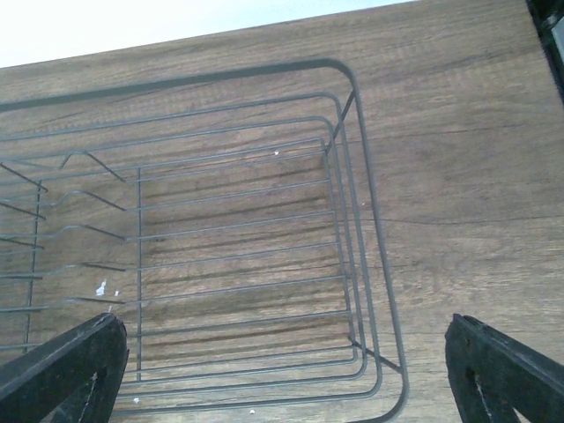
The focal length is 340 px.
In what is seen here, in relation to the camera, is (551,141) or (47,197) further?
(47,197)

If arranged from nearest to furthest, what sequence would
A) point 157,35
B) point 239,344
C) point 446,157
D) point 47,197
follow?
point 239,344 < point 446,157 < point 47,197 < point 157,35

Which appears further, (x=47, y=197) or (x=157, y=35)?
(x=157, y=35)

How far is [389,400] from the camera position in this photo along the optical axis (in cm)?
29.9

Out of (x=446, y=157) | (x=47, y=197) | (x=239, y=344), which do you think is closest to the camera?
(x=239, y=344)

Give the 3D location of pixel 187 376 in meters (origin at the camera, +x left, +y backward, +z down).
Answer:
(0.087, -0.318, 0.154)

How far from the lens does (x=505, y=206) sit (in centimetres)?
33.1

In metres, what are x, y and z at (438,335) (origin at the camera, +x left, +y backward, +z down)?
(-0.143, -0.309, 0.112)

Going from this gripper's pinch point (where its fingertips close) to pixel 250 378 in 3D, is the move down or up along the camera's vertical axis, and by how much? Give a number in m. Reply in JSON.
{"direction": "down", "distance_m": 0.119}

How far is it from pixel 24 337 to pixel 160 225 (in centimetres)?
17.3

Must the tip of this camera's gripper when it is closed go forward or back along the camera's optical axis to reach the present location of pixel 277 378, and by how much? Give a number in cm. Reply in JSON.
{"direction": "forward", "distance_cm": 21.6}

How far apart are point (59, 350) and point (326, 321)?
276mm

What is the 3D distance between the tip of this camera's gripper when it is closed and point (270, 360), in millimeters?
244

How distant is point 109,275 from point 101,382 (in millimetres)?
296

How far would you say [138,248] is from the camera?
352 millimetres

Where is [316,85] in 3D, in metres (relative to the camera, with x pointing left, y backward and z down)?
(-0.041, -0.382, -0.141)

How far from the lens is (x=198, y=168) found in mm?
369

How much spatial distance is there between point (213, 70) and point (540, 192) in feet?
1.21

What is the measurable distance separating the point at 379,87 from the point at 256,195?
7.03 inches

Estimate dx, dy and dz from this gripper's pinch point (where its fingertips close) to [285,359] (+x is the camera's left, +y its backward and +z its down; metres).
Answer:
(-0.003, -0.220, 0.101)

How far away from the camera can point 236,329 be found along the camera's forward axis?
0.33m

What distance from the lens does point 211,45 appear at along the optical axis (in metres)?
0.41

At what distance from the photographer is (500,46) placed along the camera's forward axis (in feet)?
1.23

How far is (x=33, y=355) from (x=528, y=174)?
40.5cm

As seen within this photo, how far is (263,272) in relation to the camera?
1.103 ft

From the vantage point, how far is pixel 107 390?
0.09 metres

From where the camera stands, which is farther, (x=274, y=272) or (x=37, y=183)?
(x=37, y=183)
